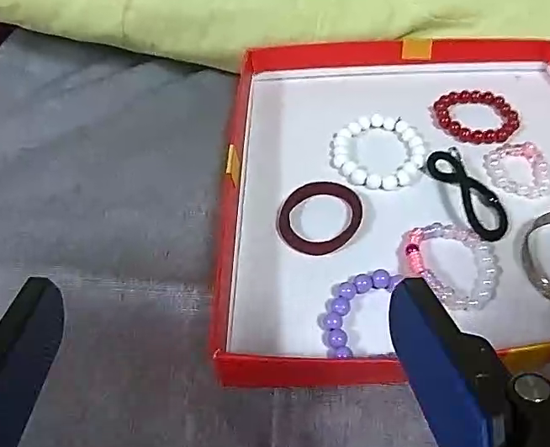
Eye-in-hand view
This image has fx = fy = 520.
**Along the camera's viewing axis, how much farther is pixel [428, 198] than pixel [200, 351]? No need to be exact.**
2 inches.

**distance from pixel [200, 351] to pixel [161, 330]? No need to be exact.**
1 inch.

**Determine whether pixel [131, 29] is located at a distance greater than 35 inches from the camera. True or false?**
False.

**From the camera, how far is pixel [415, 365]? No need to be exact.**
4 inches.

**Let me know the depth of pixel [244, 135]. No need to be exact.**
13 inches.

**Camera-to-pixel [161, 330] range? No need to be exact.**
10 inches.

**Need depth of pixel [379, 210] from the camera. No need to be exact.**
12 inches.

